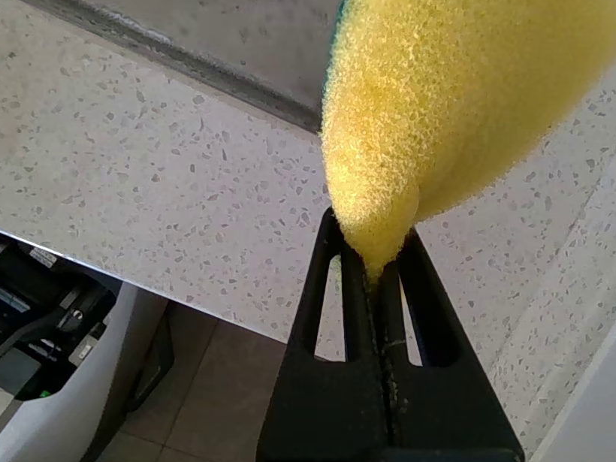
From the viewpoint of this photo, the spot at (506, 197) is 244mm away.
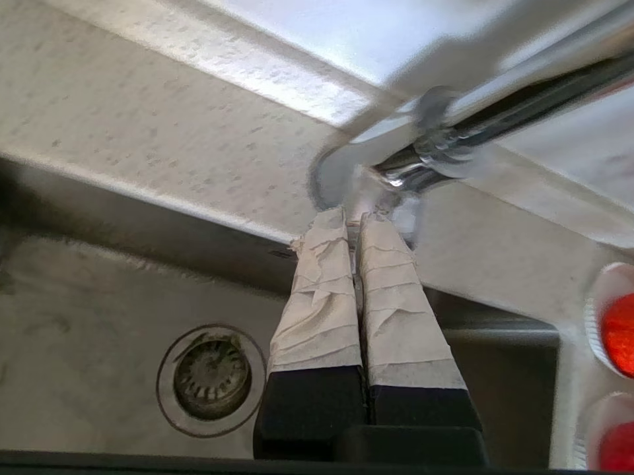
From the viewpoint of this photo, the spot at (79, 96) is 240mm away.
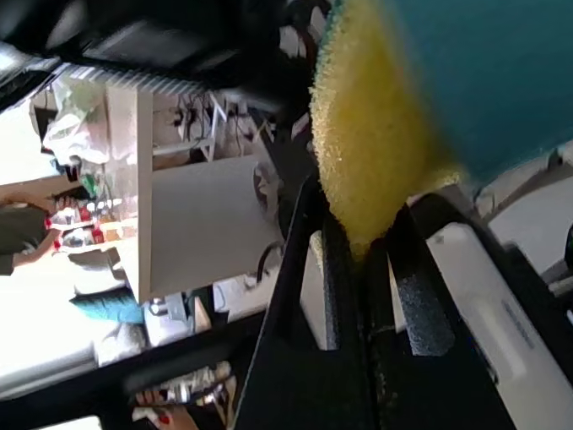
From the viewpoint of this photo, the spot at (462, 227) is 446mm away.
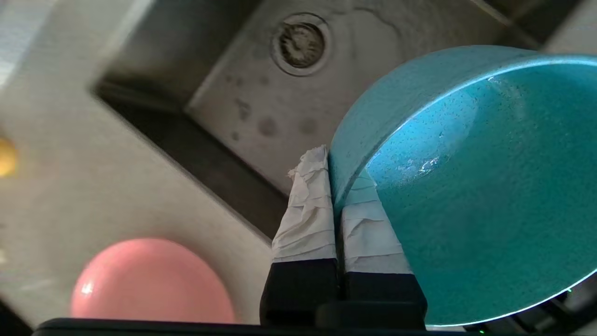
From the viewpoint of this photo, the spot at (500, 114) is 137mm away.
